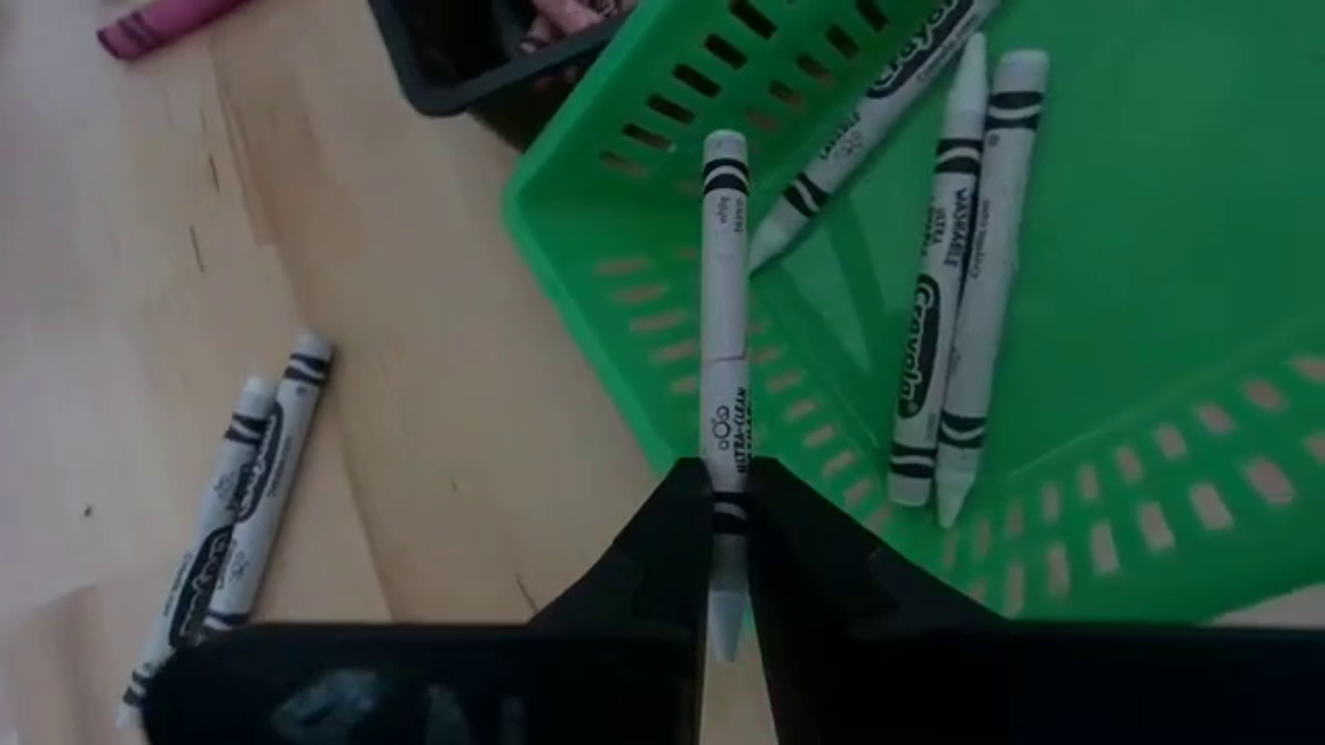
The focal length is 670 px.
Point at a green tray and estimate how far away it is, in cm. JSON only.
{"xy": [1102, 396], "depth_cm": 14.4}
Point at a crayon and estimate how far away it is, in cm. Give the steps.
Position in the image: (1023, 65)
Edge pixels: (947, 527), (1025, 51)
Size in the image = √((1025 - 947)² + (527 - 51)²) = 482 px
Physical size ≈ 10.3 cm
Distance = focal length × physical size / size in the image = 670 × 10.3 / 482 = 14.3 cm
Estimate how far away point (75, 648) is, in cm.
15.9
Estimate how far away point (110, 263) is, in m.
0.179
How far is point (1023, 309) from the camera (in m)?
0.150
